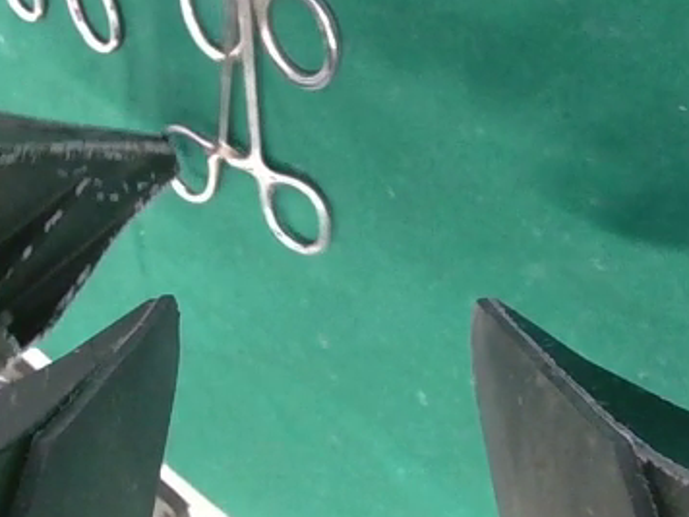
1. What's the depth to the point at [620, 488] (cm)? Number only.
7.6
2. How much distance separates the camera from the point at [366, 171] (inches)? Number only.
8.0
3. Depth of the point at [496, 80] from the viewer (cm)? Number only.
16.1
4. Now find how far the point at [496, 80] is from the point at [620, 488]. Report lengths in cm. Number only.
10.4
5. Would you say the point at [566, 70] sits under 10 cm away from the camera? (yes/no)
No
